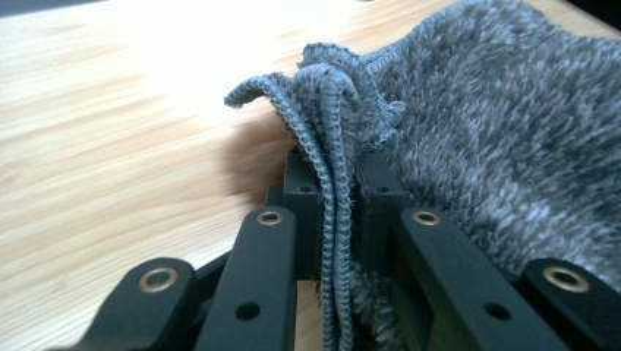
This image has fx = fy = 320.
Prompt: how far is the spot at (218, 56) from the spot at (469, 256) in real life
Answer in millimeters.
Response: 297 mm

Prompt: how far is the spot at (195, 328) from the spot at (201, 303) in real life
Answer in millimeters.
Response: 6 mm

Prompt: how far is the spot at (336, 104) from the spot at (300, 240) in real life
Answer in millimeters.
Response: 40 mm

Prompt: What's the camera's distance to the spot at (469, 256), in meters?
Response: 0.063 m

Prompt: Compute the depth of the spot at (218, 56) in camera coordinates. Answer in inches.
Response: 11.9 in

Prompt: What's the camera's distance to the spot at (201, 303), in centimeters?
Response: 6.6 cm

